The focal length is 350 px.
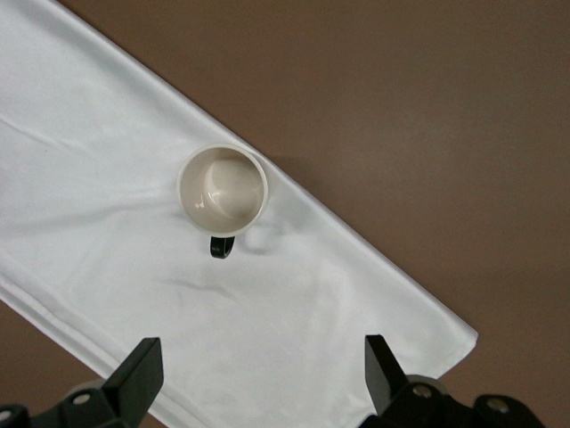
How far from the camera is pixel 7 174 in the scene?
380mm

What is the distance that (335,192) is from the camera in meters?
0.363

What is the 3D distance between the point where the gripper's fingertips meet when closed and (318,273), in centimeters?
21.4

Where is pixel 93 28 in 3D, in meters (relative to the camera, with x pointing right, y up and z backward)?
(-0.202, 0.196, -0.356)

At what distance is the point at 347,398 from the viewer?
382 millimetres

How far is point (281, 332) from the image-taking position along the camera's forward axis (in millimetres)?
380

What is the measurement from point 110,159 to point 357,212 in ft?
0.901

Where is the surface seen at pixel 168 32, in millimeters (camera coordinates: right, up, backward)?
(-123, 190, -355)

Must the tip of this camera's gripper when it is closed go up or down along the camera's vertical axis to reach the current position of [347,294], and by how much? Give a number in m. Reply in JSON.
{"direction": "down", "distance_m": 0.026}

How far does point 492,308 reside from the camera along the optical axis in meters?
0.363

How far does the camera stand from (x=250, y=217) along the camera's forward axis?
35.0 centimetres

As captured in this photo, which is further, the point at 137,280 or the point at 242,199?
the point at 137,280

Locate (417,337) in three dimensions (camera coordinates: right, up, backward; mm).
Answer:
(141, -133, -372)

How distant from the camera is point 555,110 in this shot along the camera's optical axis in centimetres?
34.1

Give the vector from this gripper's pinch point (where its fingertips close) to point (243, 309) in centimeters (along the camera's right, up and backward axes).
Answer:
(-3.8, -4.5, -21.7)

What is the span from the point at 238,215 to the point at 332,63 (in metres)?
0.182

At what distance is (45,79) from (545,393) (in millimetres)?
631

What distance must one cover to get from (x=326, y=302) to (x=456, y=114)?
0.237 m

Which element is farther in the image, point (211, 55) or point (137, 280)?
point (137, 280)

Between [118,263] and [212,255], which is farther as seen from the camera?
[118,263]

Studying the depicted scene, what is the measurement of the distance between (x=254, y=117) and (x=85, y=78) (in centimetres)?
18.7

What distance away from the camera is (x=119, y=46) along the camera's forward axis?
1.176 feet

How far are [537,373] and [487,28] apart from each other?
0.360 m

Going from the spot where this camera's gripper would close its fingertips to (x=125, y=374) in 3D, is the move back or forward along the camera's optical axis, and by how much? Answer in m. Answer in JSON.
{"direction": "back", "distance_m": 0.047}

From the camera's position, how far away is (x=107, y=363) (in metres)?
0.389
